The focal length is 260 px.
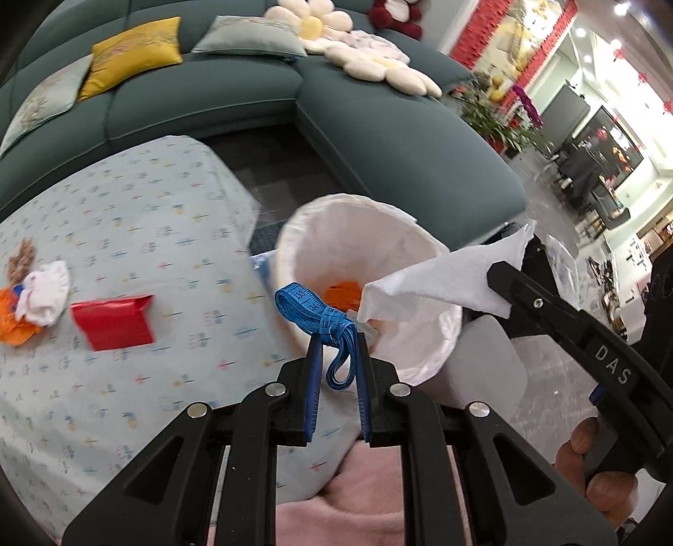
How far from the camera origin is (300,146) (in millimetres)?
1122

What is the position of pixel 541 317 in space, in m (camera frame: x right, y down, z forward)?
(0.102, 0.022, 0.099)

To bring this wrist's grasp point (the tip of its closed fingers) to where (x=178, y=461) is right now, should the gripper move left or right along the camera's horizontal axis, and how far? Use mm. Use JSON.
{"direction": "left", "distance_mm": 41}

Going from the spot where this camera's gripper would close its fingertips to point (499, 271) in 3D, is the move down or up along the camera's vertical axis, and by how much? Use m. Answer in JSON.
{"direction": "up", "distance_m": 0.036}

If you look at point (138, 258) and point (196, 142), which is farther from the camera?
point (196, 142)

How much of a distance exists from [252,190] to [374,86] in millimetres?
609

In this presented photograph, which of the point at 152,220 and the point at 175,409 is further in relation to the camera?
the point at 152,220

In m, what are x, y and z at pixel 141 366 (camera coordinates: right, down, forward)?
(-0.203, 0.097, 0.199)

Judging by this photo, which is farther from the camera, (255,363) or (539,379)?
(539,379)

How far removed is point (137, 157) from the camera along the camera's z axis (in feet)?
1.05

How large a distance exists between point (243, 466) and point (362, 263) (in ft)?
1.43

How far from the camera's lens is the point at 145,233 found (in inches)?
10.52

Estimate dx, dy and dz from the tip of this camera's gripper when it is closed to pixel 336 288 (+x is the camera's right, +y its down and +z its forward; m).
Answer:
(-0.001, -0.005, 0.358)

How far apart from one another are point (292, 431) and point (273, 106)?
989mm

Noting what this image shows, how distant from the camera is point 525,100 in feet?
4.23

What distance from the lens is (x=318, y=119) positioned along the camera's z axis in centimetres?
72.3

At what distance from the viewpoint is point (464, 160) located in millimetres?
691

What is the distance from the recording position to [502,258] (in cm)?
13.7

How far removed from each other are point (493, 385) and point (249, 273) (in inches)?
23.33

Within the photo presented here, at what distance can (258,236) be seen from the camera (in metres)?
0.84

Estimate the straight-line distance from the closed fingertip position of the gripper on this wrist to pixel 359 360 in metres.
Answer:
0.03

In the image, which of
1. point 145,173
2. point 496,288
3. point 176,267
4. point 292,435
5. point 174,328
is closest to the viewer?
point 292,435

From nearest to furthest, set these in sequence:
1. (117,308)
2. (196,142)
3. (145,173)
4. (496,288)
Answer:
(496,288)
(117,308)
(145,173)
(196,142)

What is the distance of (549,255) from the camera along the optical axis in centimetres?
68.1

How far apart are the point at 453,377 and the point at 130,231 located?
64.1cm

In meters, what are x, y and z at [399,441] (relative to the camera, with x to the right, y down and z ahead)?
(0.019, 0.052, 0.065)

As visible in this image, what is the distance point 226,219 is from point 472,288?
295 mm
